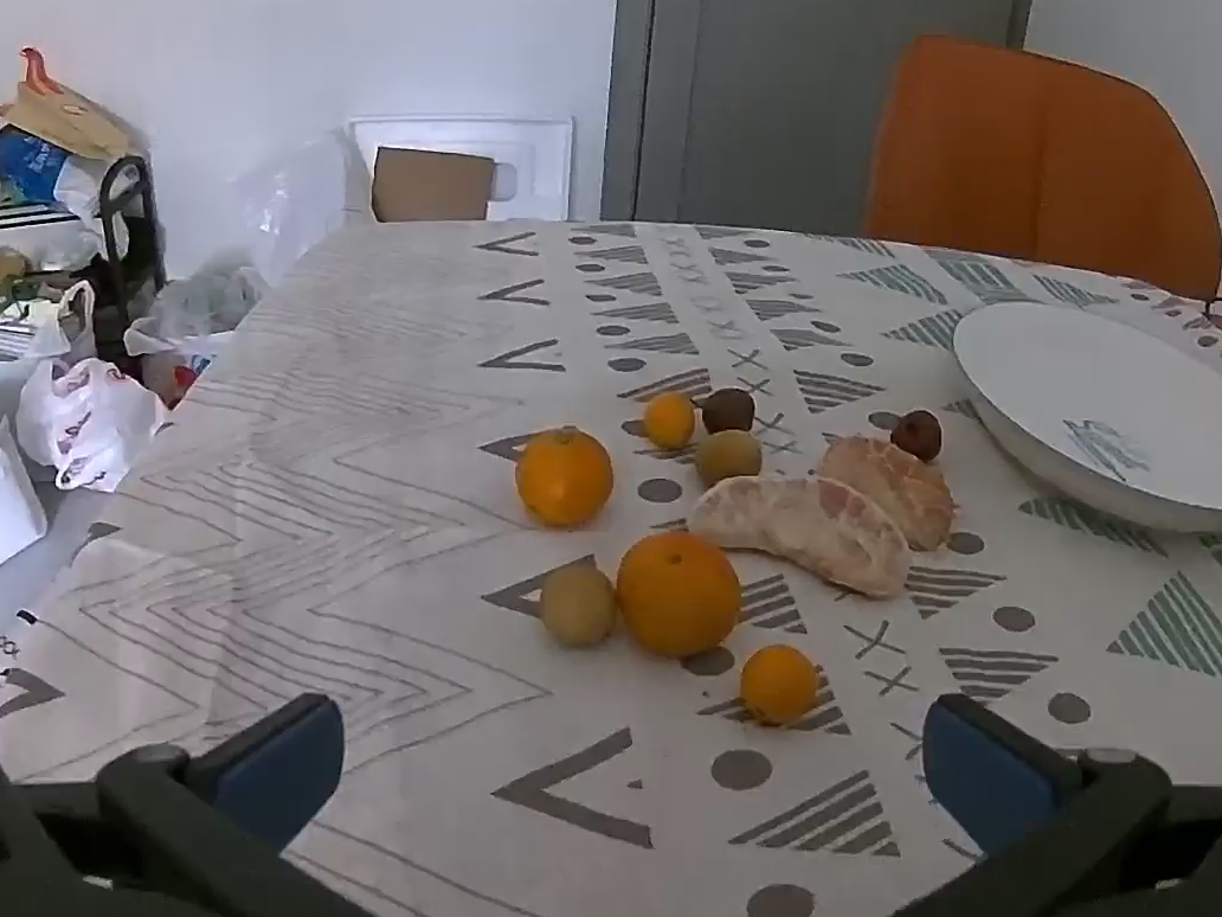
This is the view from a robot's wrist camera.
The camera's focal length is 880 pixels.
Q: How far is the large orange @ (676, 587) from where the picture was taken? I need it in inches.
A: Around 11.2 in.
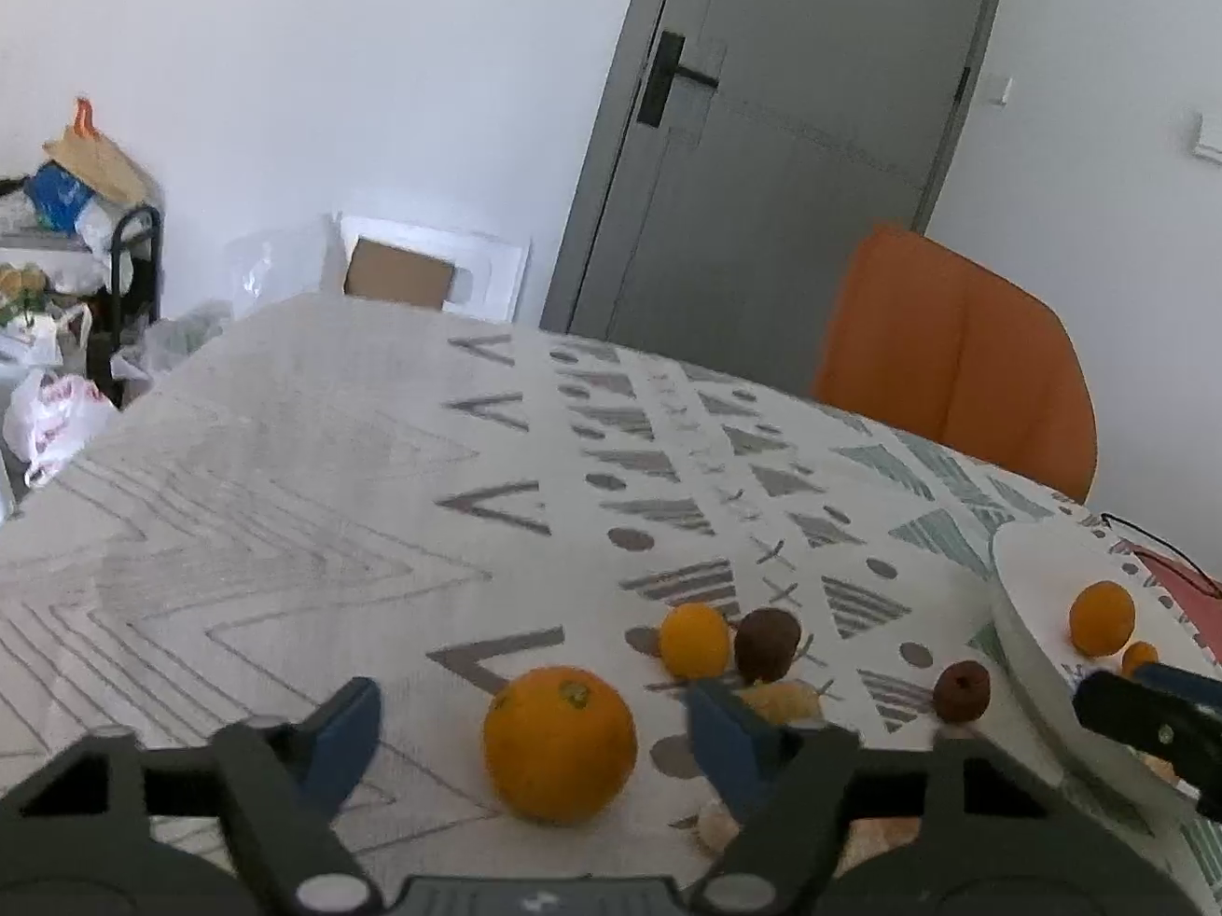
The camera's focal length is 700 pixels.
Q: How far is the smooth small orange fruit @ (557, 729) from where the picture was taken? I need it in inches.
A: Around 6.1 in.
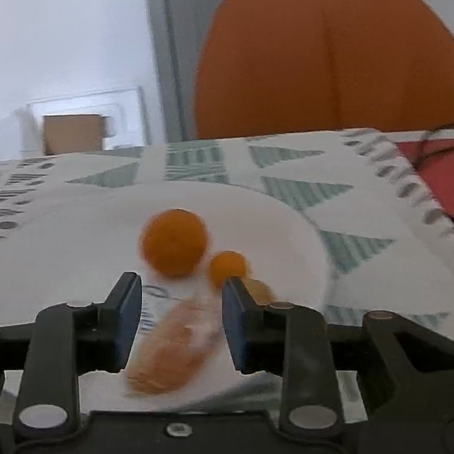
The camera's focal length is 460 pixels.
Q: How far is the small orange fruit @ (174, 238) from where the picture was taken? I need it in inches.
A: Around 10.9 in.
